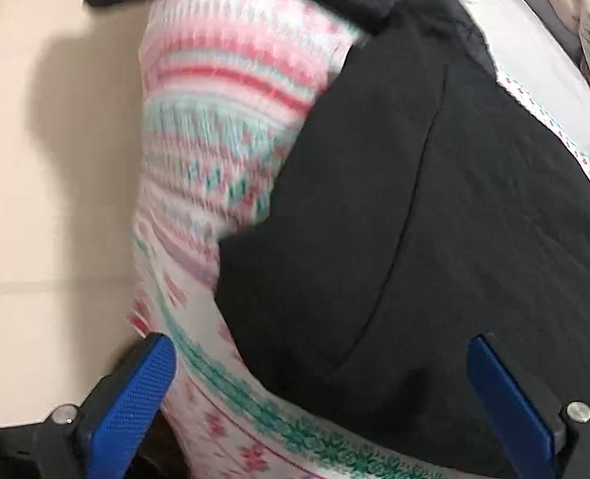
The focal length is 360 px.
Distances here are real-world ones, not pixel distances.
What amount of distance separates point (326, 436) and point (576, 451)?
0.369ft

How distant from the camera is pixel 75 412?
0.07 metres

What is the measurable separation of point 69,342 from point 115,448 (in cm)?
41.5

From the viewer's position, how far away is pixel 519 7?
3.174 feet

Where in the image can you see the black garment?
(427,220)

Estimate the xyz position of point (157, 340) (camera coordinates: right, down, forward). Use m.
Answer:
(-0.047, 0.033, 0.112)

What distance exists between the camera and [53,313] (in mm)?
397

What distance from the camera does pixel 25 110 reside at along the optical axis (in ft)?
1.58

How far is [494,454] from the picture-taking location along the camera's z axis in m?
0.13

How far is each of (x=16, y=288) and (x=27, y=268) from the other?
33 mm

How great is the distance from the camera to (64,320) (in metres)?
0.40

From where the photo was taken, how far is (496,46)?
0.56 meters

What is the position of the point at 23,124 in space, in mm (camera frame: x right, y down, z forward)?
(-473, -197, 474)

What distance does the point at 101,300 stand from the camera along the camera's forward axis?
0.42m

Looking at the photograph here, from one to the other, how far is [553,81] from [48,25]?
47.47 inches
